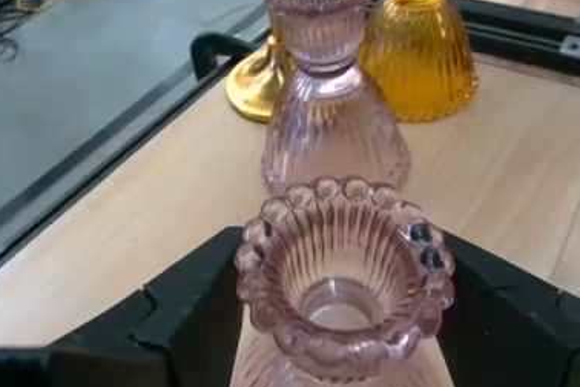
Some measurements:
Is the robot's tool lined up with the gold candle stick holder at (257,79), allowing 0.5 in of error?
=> No.
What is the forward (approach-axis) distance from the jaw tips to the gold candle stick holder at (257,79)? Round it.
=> 0.18 m.
